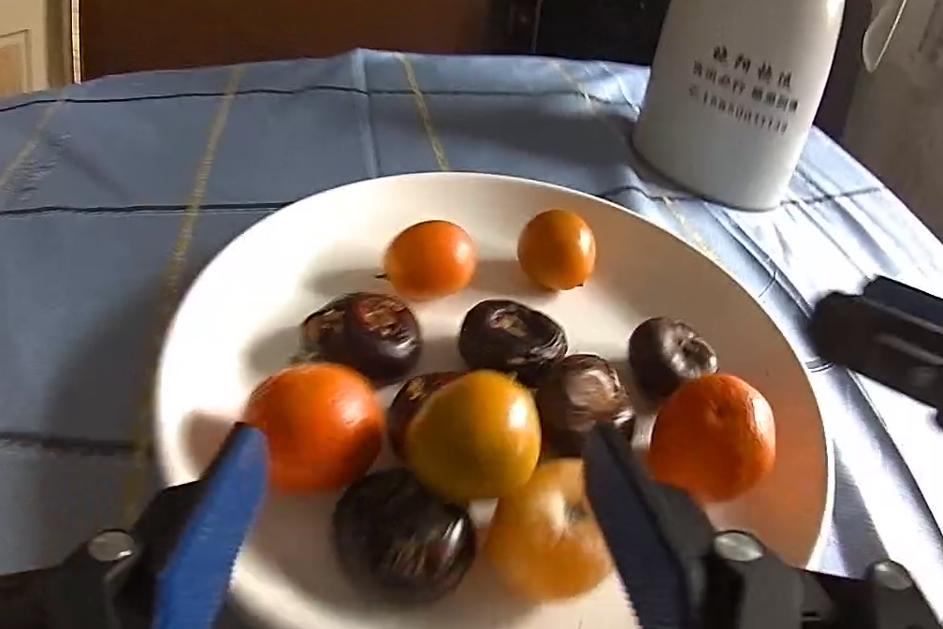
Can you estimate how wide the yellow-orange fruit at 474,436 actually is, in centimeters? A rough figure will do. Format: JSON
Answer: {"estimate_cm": 4}
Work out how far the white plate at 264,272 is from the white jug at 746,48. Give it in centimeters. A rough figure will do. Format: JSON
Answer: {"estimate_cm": 34}
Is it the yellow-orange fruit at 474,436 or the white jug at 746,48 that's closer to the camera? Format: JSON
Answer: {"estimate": "yellow-orange fruit"}
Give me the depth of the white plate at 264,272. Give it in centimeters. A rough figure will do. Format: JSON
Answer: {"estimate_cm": 23}
